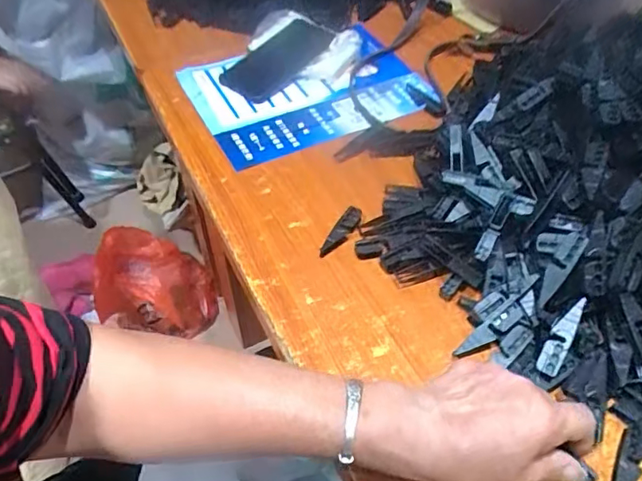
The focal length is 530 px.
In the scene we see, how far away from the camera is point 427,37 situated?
0.799 meters

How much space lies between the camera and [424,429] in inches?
12.38

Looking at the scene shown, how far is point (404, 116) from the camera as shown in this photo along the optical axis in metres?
0.654

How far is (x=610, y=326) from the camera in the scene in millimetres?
412

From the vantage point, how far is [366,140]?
1.980 feet

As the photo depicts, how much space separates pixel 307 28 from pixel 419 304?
1.517 ft

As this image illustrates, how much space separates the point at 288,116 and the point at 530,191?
297 mm

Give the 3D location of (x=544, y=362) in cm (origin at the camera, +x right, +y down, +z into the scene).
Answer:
(17.1, 9.4, 40.5)

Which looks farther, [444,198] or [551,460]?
[444,198]

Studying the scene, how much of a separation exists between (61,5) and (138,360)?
3.729ft

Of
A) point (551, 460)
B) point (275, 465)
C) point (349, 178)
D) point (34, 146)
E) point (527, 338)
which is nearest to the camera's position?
point (551, 460)

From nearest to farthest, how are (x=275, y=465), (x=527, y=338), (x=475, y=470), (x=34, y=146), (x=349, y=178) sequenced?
(x=475, y=470) → (x=527, y=338) → (x=275, y=465) → (x=349, y=178) → (x=34, y=146)

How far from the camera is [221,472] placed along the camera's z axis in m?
0.462

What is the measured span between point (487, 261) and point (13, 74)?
0.972 meters

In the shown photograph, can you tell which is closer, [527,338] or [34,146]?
[527,338]

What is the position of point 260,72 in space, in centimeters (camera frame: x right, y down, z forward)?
(-8.3, -23.2, 73.1)

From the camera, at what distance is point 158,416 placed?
31.6cm

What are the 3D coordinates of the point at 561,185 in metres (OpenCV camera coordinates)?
(0.201, -0.046, 0.442)

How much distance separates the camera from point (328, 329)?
0.451 meters

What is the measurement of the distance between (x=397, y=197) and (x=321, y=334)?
0.176 metres

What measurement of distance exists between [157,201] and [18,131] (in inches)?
11.85

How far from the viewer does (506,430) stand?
1.037ft

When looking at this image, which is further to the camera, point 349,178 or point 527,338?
point 349,178
